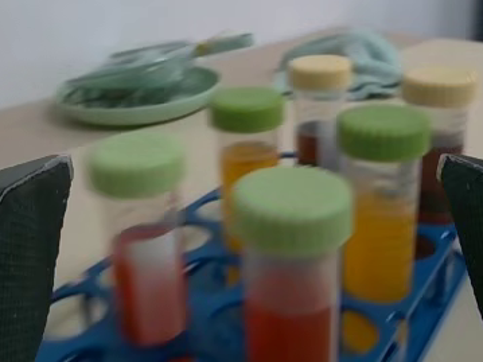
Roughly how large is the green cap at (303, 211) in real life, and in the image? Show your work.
True size ≈ 3.1 cm
Opposite edges: (234, 211), (350, 211)
Size in pixels = 350 - 234 = 116 px
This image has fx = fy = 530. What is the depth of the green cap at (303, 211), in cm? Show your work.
Depth = focal length * true size / size in pixels = 530 * 3.1 / 116 = 14.2 cm
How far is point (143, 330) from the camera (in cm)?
19.4
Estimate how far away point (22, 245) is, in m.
0.08
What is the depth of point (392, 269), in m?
0.21
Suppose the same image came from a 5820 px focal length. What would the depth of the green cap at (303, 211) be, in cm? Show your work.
Depth = focal length * true size / size in pixels = 5820 * 3.1 / 116 = 155.5 cm
